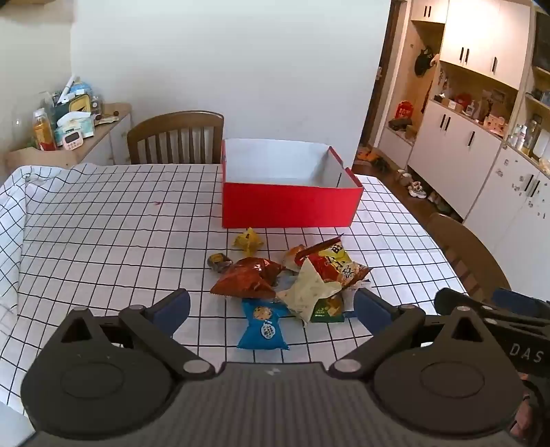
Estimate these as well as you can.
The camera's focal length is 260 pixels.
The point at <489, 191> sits 152 cm from the camera.
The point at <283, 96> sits 120 cm from the camera.
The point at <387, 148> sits 284 cm from the camera.
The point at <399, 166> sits 265 cm from the camera.
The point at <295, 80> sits 115 cm from the camera.
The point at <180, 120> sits 101 cm from the camera.
